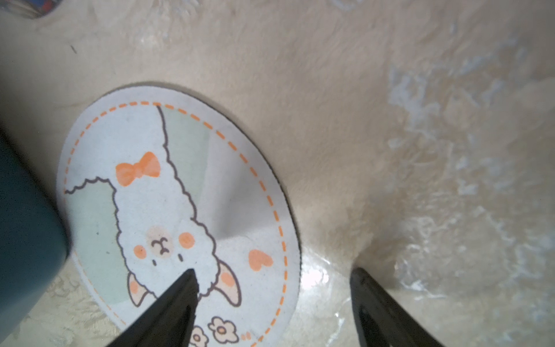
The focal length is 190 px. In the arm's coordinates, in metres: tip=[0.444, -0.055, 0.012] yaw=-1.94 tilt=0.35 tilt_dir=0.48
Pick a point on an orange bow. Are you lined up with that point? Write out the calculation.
Orange bow: at (128, 171)
Where the gripper would land: (276, 280)
Offset right in the image ≈ -0.086 m
Offset up in the image ≈ 0.045 m
Image right, in the arm's axes = (cos(yaw), sin(yaw)) = (cos(-1.94), sin(-1.94)) = (-0.361, -0.933)
Image up, in the arm's axes = (-sin(yaw), cos(yaw)) = (0.933, -0.361)
Move = offset right × image right + offset up × image up = -0.086 × (-0.361, -0.933) + 0.045 × (0.933, -0.361) = (0.073, 0.064) m
Target = tip + move = (0.444, -0.055) + (0.073, 0.064) = (0.517, 0.009) m
Distance to move = √(0.073² + 0.064²) = 0.097 m
Lined up (within 0.02 m)? 0.097 ≥ 0.02, so no
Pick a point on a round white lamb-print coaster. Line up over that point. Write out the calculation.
Round white lamb-print coaster: at (172, 201)
Where the gripper would land: (276, 280)
Offset right in the image ≈ -0.059 m
Offset up in the image ≈ 0.032 m
Image right, in the arm's axes = (cos(yaw), sin(yaw)) = (cos(-1.94), sin(-1.94)) = (-0.361, -0.933)
Image up, in the arm's axes = (-sin(yaw), cos(yaw)) = (0.933, -0.361)
Move = offset right × image right + offset up × image up = -0.059 × (-0.361, -0.933) + 0.032 × (0.933, -0.361) = (0.051, 0.043) m
Target = tip + move = (0.444, -0.055) + (0.051, 0.043) = (0.495, -0.012) m
Distance to move = √(0.051² + 0.043²) = 0.067 m
Lined up before moving (within 0.02 m)? 0.067 ≥ 0.02, so no
